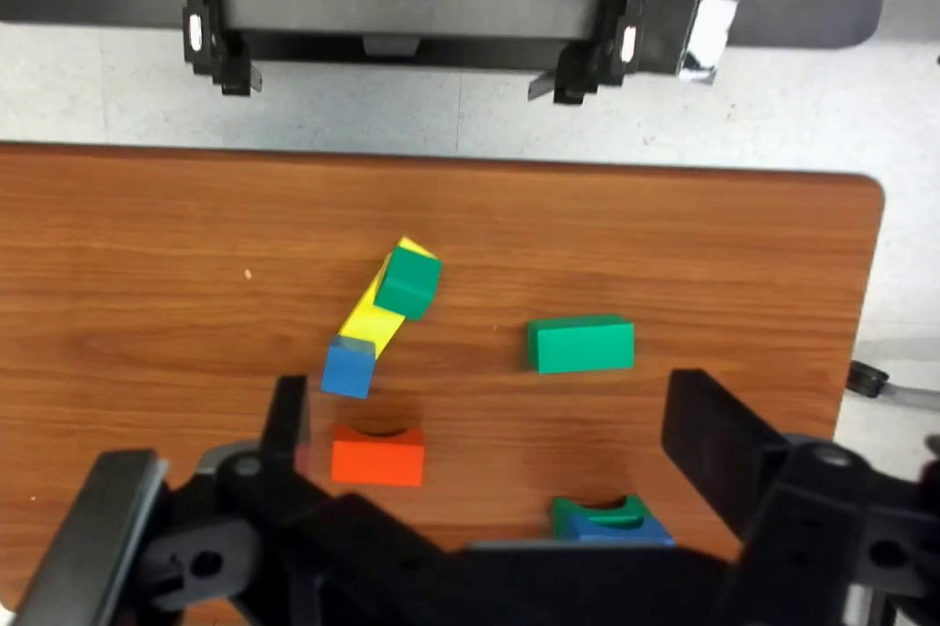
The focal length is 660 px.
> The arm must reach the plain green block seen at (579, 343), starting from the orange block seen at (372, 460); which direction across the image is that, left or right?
right
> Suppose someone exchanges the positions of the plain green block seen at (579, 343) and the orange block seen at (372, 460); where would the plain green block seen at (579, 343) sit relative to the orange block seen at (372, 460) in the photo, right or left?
left
